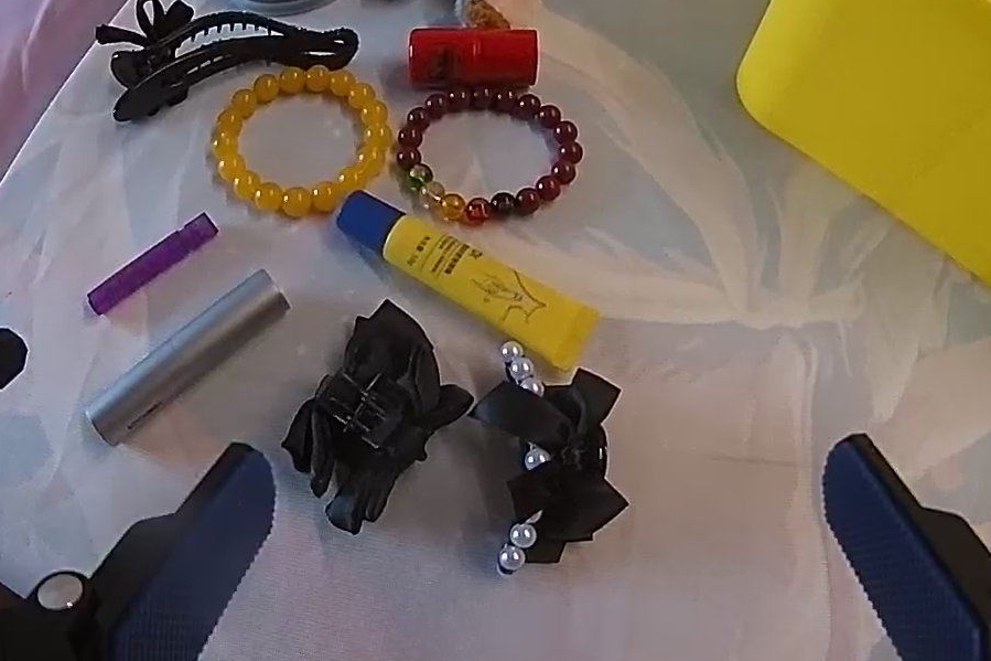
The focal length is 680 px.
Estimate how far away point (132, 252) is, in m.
0.229
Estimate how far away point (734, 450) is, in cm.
22.7
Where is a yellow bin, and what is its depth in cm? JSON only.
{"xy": [959, 44], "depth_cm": 20.7}
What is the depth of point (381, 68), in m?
0.285
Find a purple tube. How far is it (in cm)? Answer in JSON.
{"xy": [200, 228], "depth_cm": 23.0}
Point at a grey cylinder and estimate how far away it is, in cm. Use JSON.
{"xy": [255, 302], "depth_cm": 21.4}
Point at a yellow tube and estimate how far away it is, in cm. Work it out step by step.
Position in the image: (505, 298)
Opposite edges: (339, 212), (584, 343)
Apparent size = √((584 - 339)² + (343 - 212)²) = 278 px
Physical size ≈ 9.9 cm
Depth = focal length · physical size / apparent size = 680 · 9.9 / 278 = 24.2 cm
